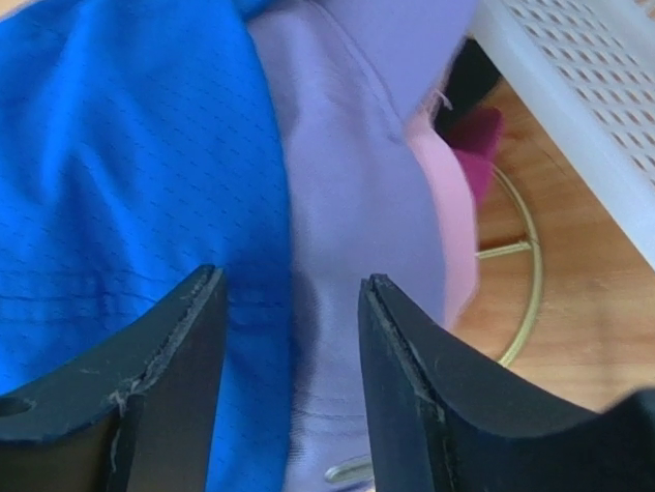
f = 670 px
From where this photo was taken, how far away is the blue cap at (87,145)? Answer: Around 15.3 centimeters.
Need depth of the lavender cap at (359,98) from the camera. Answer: Around 17.8 centimeters.
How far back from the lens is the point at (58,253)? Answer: Around 15.2 centimeters.
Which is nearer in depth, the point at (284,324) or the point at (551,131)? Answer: The point at (284,324).
